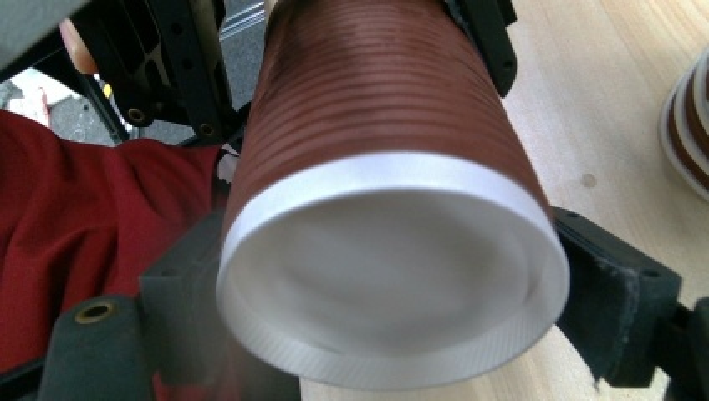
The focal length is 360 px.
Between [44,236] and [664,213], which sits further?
[44,236]

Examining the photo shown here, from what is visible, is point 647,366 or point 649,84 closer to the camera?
point 647,366

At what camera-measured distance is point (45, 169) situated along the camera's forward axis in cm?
27.2

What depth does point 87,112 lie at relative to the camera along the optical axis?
1.245 metres

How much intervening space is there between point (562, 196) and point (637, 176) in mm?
31

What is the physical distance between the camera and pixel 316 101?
0.066m

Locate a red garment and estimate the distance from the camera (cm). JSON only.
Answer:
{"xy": [92, 243], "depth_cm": 24.2}

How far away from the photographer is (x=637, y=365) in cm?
6.5

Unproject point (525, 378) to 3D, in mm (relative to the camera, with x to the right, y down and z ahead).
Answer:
(70, 72, 146)

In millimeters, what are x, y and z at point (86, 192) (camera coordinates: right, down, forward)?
(-206, -5, 278)

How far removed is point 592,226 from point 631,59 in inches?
5.58

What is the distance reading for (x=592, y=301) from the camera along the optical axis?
0.231 ft

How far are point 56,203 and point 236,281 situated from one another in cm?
27.1

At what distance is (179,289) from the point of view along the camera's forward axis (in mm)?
63

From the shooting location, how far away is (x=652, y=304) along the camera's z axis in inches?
2.43

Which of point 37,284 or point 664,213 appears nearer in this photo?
point 664,213

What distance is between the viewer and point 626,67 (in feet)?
0.565

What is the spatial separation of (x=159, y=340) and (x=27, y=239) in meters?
0.236
